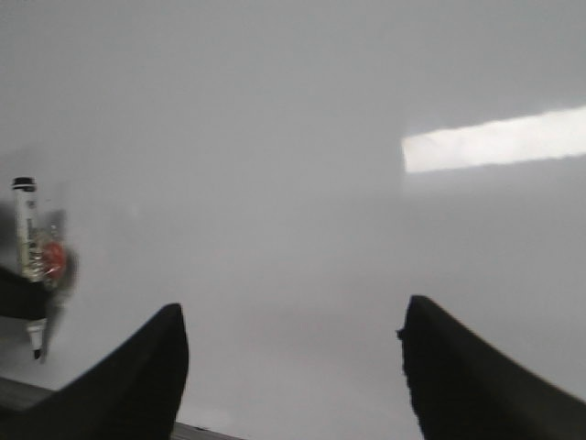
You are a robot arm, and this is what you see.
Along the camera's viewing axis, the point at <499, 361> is 0.085 meters out.
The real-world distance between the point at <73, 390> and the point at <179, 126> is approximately 0.309 meters.
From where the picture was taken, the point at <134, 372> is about 0.082 meters away.
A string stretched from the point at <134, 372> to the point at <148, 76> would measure 0.352 meters.
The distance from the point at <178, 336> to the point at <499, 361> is 0.070 meters.
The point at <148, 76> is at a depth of 0.387 meters.
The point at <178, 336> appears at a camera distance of 0.107 meters.
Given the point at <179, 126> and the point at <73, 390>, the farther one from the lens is the point at <179, 126>.
